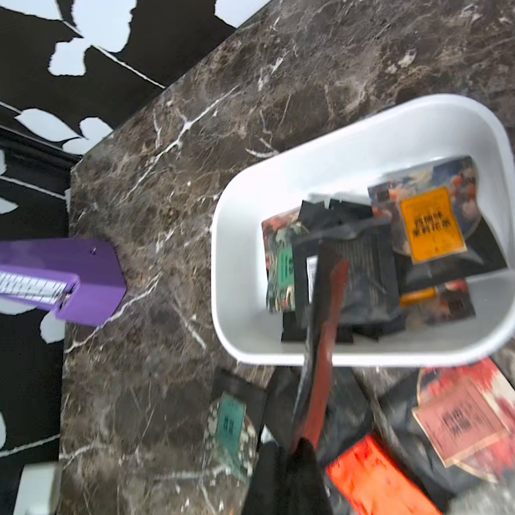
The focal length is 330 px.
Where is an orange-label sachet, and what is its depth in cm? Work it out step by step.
Position in the image: (433, 222)
Endpoints: (422, 194), (440, 257)
Size in pixels = sqrt((440 - 422)^2 + (257 - 194)^2) = 66 px
True size: about 4.9 cm
Distance from the camera = focal length * true size / size in pixels = 330 * 4.9 / 66 = 24.5 cm
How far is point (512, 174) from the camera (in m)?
0.189
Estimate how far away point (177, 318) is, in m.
0.435
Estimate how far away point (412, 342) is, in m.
0.254
